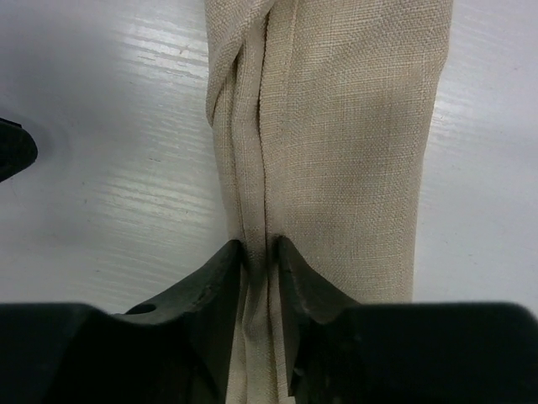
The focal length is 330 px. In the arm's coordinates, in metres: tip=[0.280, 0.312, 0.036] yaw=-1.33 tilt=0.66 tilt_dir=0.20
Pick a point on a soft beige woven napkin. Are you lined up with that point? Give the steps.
Soft beige woven napkin: pixel (322, 88)
Going straight down, the gripper lands at: (259, 247)
Error right in the picture ~ 0.028 m
Error up in the picture ~ 0.067 m
Picture right, in the arm's axes = (cos(yaw), sin(yaw)) = (cos(-1.33), sin(-1.33)) = (0.238, -0.971)
Picture up, in the arm's axes = (-sin(yaw), cos(yaw)) = (0.971, 0.238)
Move = error right * picture right + error up * picture up = 0.028 * (0.238, -0.971) + 0.067 * (0.971, 0.238) = (0.072, -0.011) m
Goal = tip + move = (0.280, 0.312) + (0.072, -0.011) = (0.352, 0.301) m
Length of the move = sqrt(0.072**2 + (-0.011)**2) = 0.073 m
Lined up (within 0.02 m)? 0.073 >= 0.02, so no
